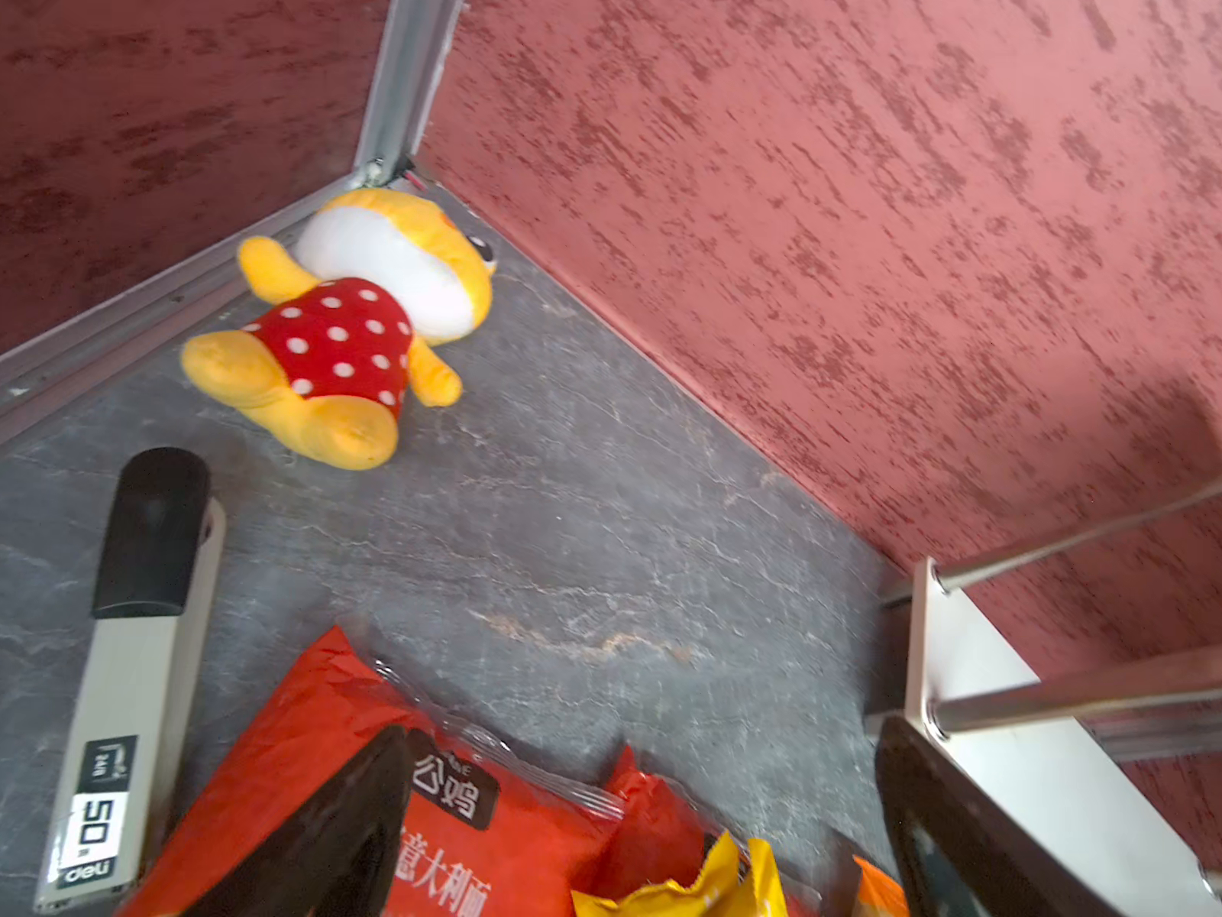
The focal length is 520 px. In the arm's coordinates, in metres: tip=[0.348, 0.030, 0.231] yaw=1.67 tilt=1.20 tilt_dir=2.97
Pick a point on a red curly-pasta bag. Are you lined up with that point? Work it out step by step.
Red curly-pasta bag: at (487, 858)
Going straight down, the gripper lands at: (368, 832)
Gap right in the picture ≈ 0.040 m
Gap up in the picture ≈ -0.010 m
Picture right, in the arm's axes = (cos(yaw), sin(yaw)) = (cos(1.67), sin(1.67)) = (-0.099, 0.995)
Picture up, in the arm's axes = (-sin(yaw), cos(yaw)) = (-0.995, -0.099)
Move = gap right × picture right + gap up × picture up = 0.040 × (-0.099, 0.995) + (-0.010) × (-0.995, -0.099) = (0.006, 0.041) m
New position = tip + move = (0.348, 0.030) + (0.006, 0.041) = (0.354, 0.071) m
Length of the move = √(0.006² + 0.041²) = 0.041 m
Lined up (within 0.02 m)? 0.041 ≥ 0.02, so no
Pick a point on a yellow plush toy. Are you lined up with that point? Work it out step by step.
Yellow plush toy: at (344, 333)
Going straight down, the gripper lands at: (368, 832)
Gap right in the picture ≈ -0.086 m
Gap up in the picture ≈ 0.203 m
Picture right, in the arm's axes = (cos(yaw), sin(yaw)) = (cos(1.67), sin(1.67)) = (-0.099, 0.995)
Picture up, in the arm's axes = (-sin(yaw), cos(yaw)) = (-0.995, -0.099)
Move = gap right × picture right + gap up × picture up = -0.086 × (-0.099, 0.995) + 0.203 × (-0.995, -0.099) = (-0.193, -0.106) m
New position = tip + move = (0.348, 0.030) + (-0.193, -0.106) = (0.155, -0.076) m
Length of the move = √((-0.193)² + (-0.106)²) = 0.220 m
Lined up (within 0.02 m)? 0.220 ≥ 0.02, so no
